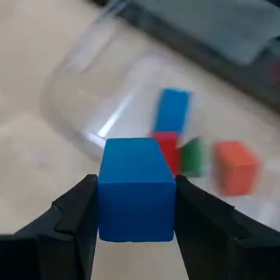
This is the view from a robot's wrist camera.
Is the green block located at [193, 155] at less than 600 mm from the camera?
yes
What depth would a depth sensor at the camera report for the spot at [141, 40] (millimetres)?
Roughly 316 mm.
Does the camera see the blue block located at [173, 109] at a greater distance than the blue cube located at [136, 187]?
yes
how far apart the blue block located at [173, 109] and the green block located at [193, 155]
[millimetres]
Estimated: 56 mm.
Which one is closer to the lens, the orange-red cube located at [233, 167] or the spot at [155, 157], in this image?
The spot at [155, 157], I think.
